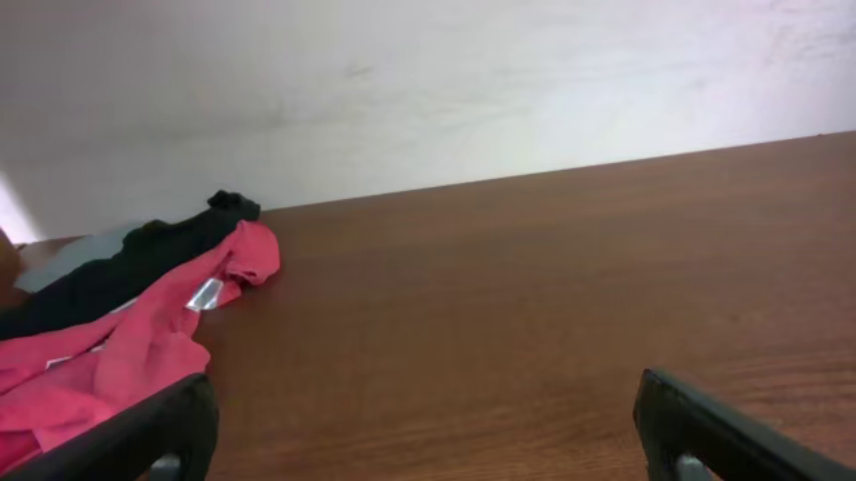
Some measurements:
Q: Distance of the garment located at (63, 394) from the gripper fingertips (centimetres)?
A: 25.6 centimetres
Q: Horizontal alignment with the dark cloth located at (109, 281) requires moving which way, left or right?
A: left
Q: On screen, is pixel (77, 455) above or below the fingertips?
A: below
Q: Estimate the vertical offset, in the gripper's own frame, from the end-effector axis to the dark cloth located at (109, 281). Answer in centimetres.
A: down by 14.4 centimetres
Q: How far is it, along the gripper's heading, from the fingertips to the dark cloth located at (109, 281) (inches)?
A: 11.1 inches
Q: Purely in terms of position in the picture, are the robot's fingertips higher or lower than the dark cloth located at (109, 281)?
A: lower
